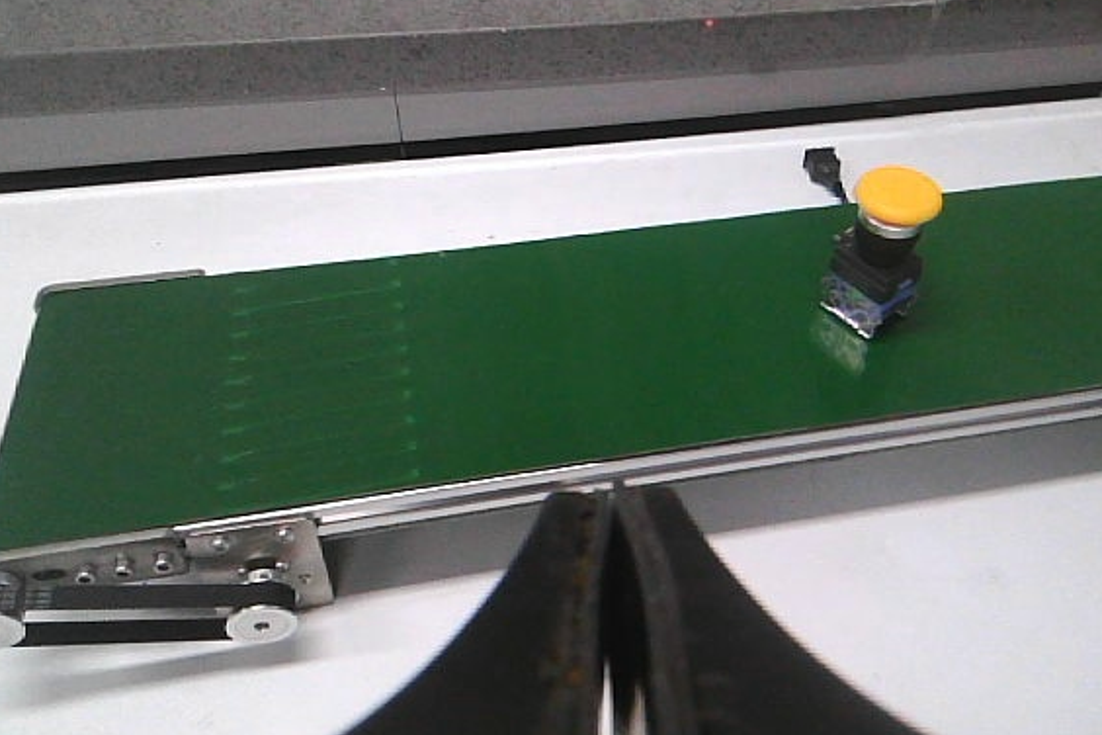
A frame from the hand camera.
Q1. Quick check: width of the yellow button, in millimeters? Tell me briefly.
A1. The real-world width of the yellow button is close to 36mm.

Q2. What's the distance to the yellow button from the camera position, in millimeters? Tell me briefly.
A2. From where the picture was taken, the yellow button is about 416mm away.

